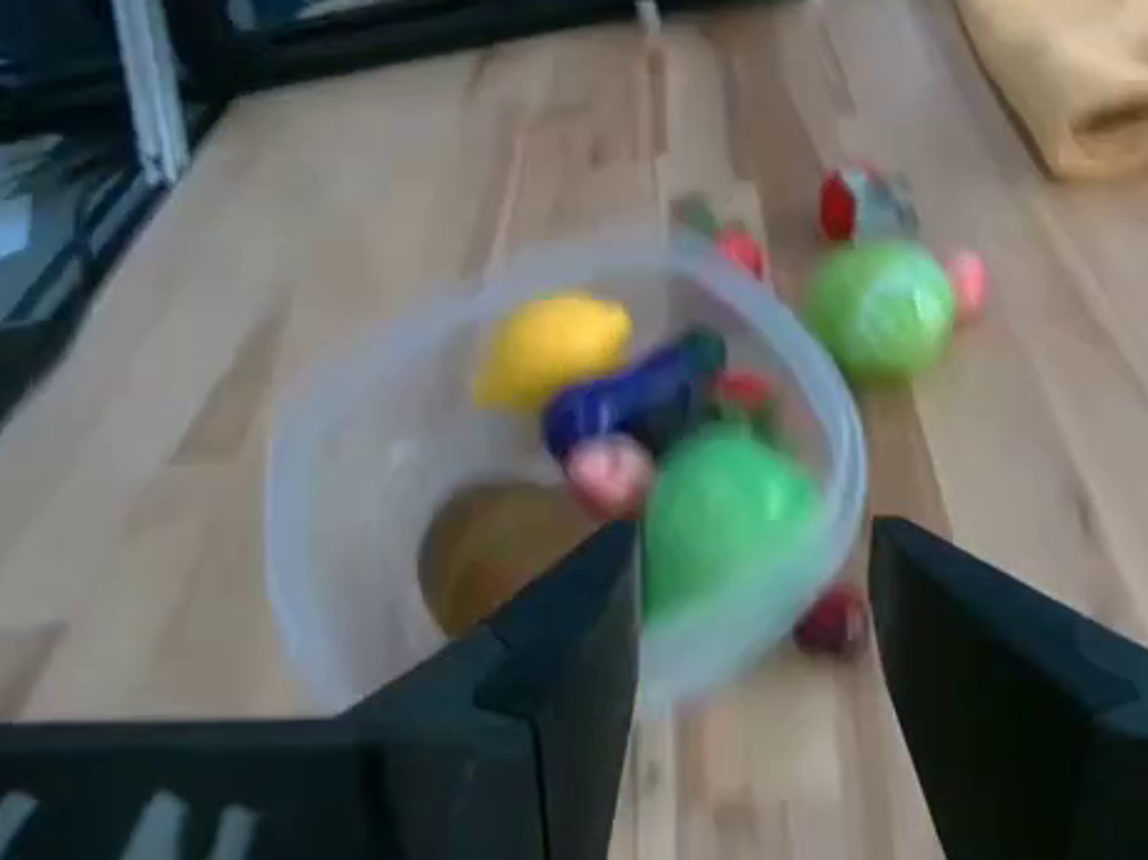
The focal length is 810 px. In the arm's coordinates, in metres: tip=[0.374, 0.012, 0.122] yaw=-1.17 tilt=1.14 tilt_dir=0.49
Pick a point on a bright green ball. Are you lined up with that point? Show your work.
Bright green ball: pixel (881, 301)
Where the gripper would land if lowered vertically: (823, 840)
Offset right in the image ≈ 0.038 m
Offset up in the image ≈ 0.151 m
Image right, in the arm's axes = (cos(yaw), sin(yaw)) = (cos(-1.17), sin(-1.17)) = (0.390, -0.921)
Image up, in the arm's axes = (-sin(yaw), cos(yaw)) = (0.921, 0.390)
Move = offset right * image right + offset up * image up = 0.038 * (0.390, -0.921) + 0.151 * (0.921, 0.390) = (0.154, 0.024) m
Target = tip + move = (0.374, 0.012) + (0.154, 0.024) = (0.528, 0.036) m
Distance to move = sqrt(0.154^2 + 0.024^2) = 0.156 m
Lined up (within 0.02 m)? 0.156 >= 0.02, so no
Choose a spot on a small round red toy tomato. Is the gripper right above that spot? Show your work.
Small round red toy tomato: pixel (609, 461)
Where the gripper would land if lowered vertically: (823, 840)
Offset right in the image ≈ -0.048 m
Offset up in the image ≈ 0.087 m
Image right, in the arm's axes = (cos(yaw), sin(yaw)) = (cos(-1.17), sin(-1.17)) = (0.390, -0.921)
Image up, in the arm's axes = (-sin(yaw), cos(yaw)) = (0.921, 0.390)
Move = offset right * image right + offset up * image up = -0.048 * (0.390, -0.921) + 0.087 * (0.921, 0.390) = (0.061, 0.078) m
Target = tip + move = (0.374, 0.012) + (0.061, 0.078) = (0.435, 0.090) m
Distance to move = sqrt(0.061^2 + 0.078^2) = 0.099 m
Lined up (within 0.02 m)? 0.099 >= 0.02, so no
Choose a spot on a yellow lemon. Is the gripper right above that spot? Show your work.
Yellow lemon: pixel (558, 346)
Where the gripper would land if lowered vertically: (823, 840)
Offset right in the image ≈ -0.072 m
Offset up in the image ≈ 0.147 m
Image right, in the arm's axes = (cos(yaw), sin(yaw)) = (cos(-1.17), sin(-1.17)) = (0.390, -0.921)
Image up, in the arm's axes = (-sin(yaw), cos(yaw)) = (0.921, 0.390)
Move = offset right * image right + offset up * image up = -0.072 * (0.390, -0.921) + 0.147 * (0.921, 0.390) = (0.107, 0.124) m
Target = tip + move = (0.374, 0.012) + (0.107, 0.124) = (0.481, 0.136) m
Distance to move = sqrt(0.107^2 + 0.124^2) = 0.164 m
Lined up (within 0.02 m)? 0.164 >= 0.02, so no
